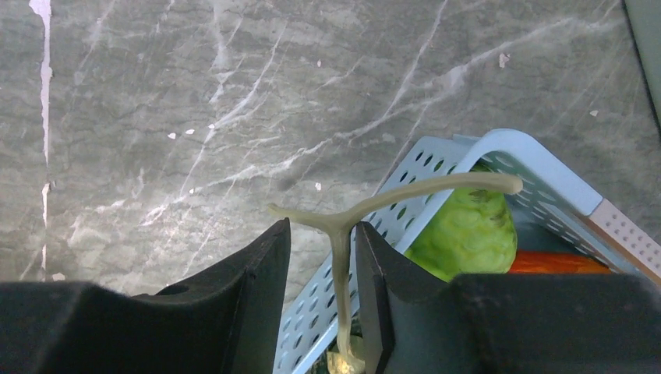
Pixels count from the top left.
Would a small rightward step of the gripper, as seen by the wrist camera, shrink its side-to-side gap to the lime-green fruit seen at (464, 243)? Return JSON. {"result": "yes"}
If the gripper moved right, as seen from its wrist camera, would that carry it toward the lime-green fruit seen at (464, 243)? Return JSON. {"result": "yes"}
